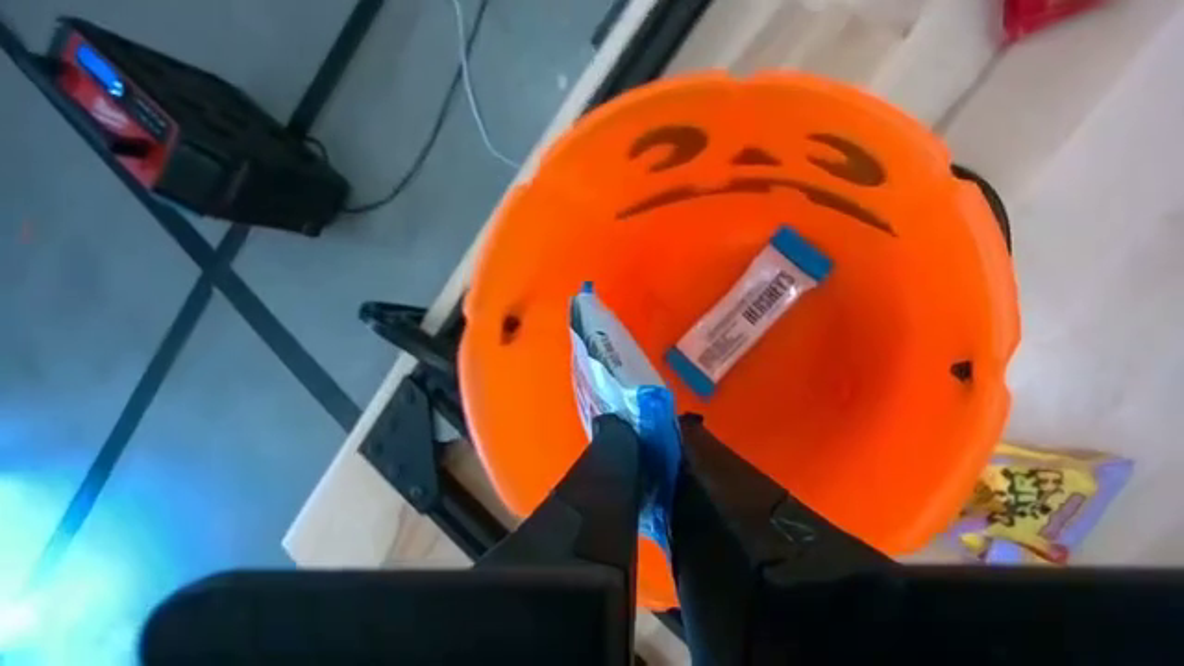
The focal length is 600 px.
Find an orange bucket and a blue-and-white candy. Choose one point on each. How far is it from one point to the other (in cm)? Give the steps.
Orange bucket: pixel (888, 352), depth ≈ 26.8 cm
Blue-and-white candy: pixel (611, 378), depth ≈ 10.8 cm
Offset across the image ≈ 12.8 cm
Depth offset = 26.8 - 10.8 = 16.0 cm
Total distance = √(offset across the image² + depth offset²) = √(12.8² + 16.0²) = 20.5 cm
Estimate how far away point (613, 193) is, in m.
0.26
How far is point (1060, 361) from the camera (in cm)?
27.1
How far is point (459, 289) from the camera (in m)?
0.36
